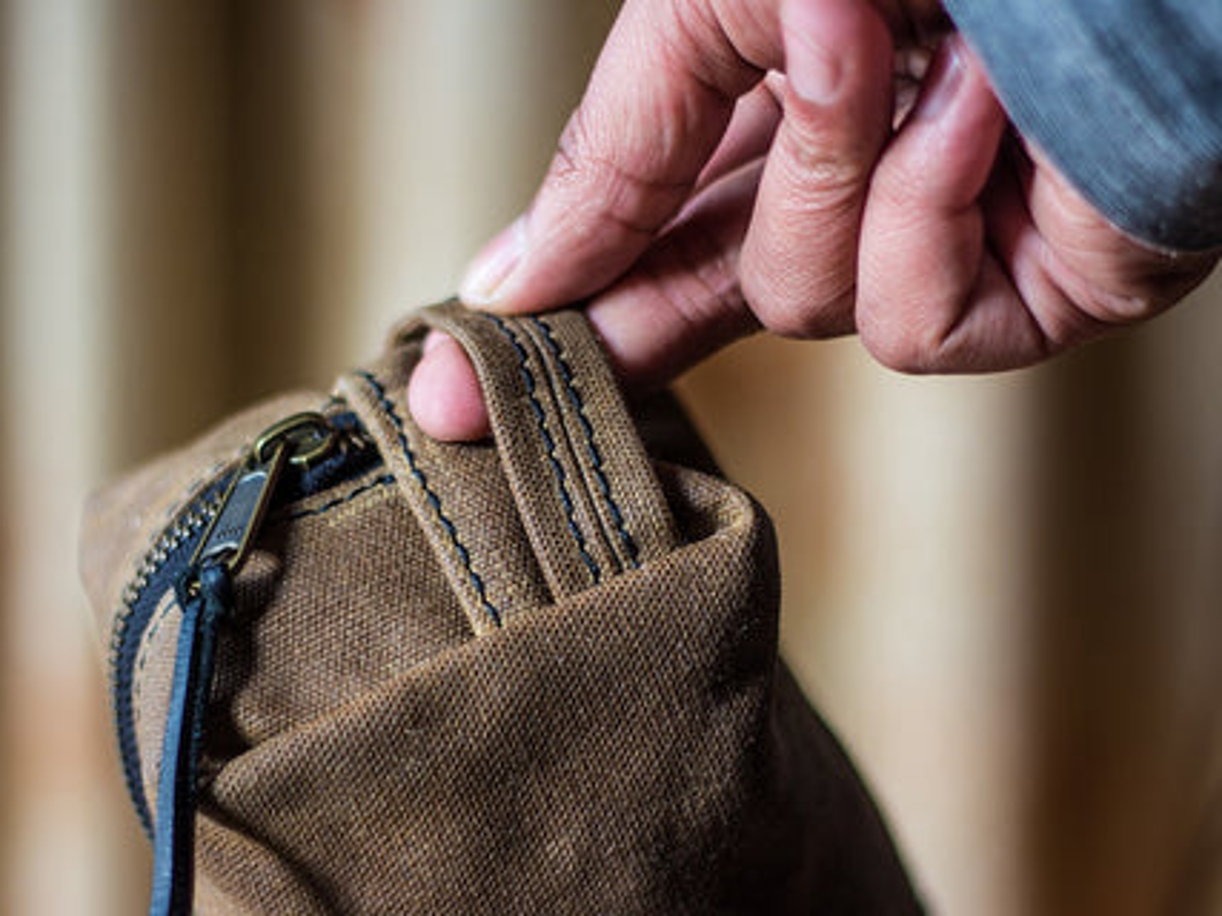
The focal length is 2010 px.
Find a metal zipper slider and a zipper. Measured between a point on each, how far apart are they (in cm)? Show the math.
Metal zipper slider: pixel (258, 488), depth ~ 28.6 cm
Zipper: pixel (227, 539), depth ~ 28.2 cm
Gap across the image ~ 0.8 cm
Depth gap = 28.6 - 28.2 = 0.4 cm
Total distance = sqrt(gap across the image**2 + depth gap**2) = sqrt(0.8**2 + 0.4**2) = 0.9 cm
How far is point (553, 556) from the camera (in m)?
0.28
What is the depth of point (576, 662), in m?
0.27
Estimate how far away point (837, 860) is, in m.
0.31
